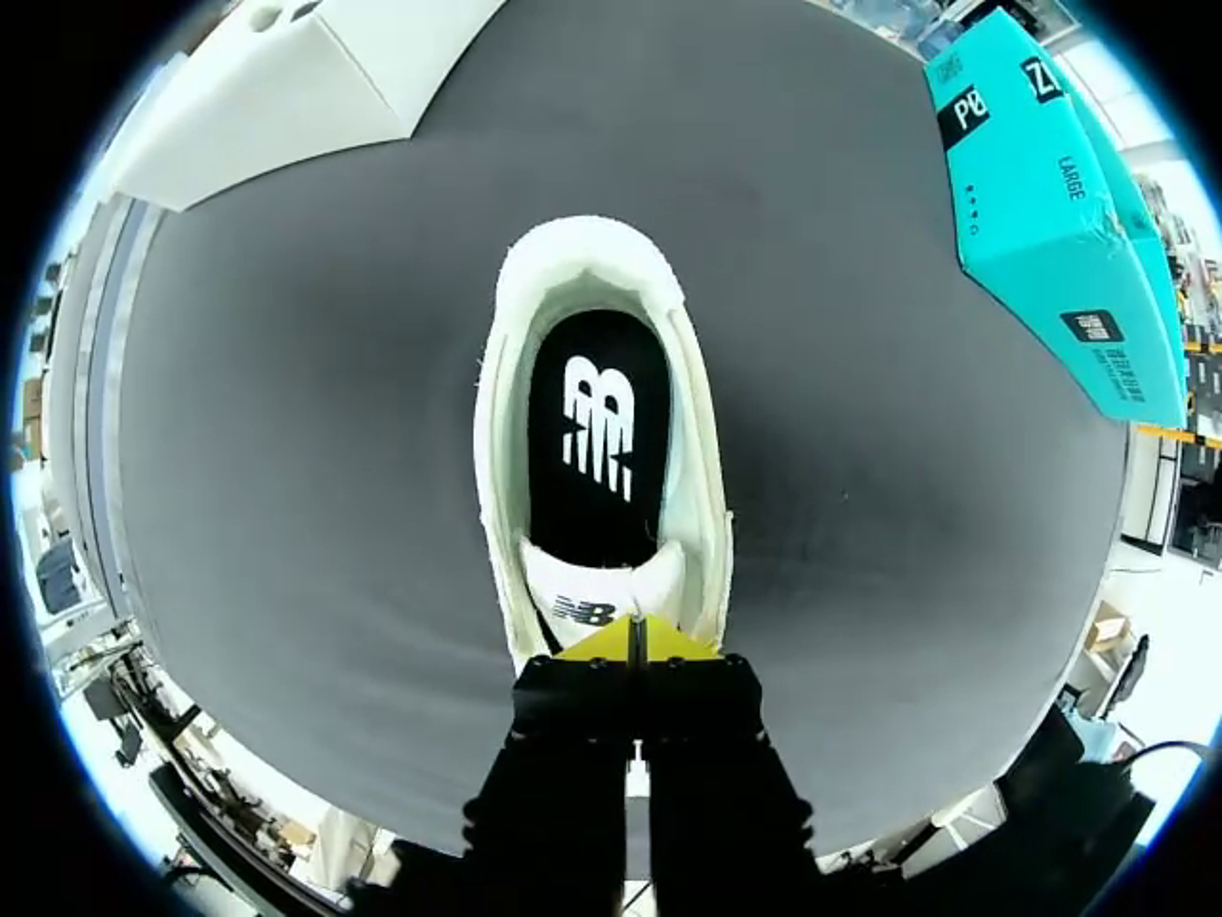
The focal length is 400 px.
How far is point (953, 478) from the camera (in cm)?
22.7
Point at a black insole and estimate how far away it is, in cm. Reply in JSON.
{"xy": [600, 381], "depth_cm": 15.9}
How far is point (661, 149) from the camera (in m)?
0.180
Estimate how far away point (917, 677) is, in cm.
25.6
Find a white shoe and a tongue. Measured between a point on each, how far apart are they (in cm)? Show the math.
White shoe: at (604, 516), depth ≈ 16.7 cm
Tongue: at (579, 600), depth ≈ 11.7 cm
Offset in the image plane ≈ 2.0 cm
Depth offset = 16.7 − 11.7 = 5.0 cm
Distance = √(offset in the image plane² + depth offset²) = √(2.0² + 5.0²) = 5.4 cm
